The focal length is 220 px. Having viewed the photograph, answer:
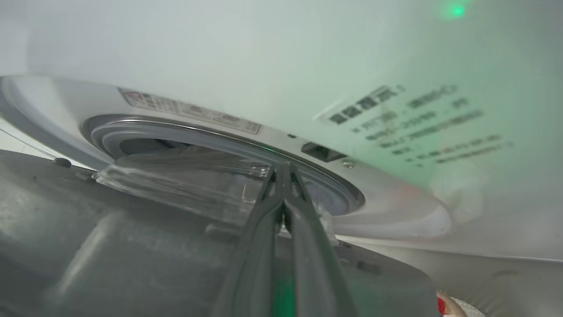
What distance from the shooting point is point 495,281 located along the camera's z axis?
355 millimetres

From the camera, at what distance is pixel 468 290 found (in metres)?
0.364

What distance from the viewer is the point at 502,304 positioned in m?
0.334

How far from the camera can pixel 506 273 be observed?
35.1 cm
